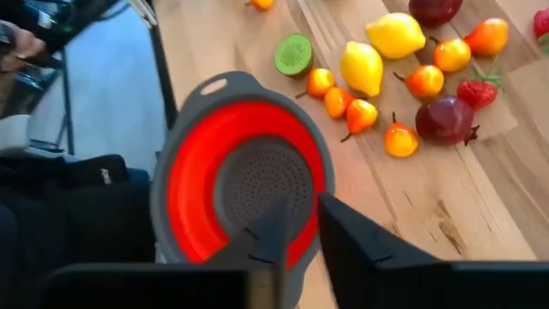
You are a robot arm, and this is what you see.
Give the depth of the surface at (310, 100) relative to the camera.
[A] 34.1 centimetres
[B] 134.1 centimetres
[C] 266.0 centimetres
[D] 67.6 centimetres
A
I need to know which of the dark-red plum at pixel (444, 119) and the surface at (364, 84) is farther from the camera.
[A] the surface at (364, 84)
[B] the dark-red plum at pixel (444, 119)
A
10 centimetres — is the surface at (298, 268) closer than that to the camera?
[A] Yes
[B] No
B
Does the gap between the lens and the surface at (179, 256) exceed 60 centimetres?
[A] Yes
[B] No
B
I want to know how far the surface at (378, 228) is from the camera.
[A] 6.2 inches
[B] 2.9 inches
B
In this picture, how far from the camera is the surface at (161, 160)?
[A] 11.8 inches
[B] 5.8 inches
A
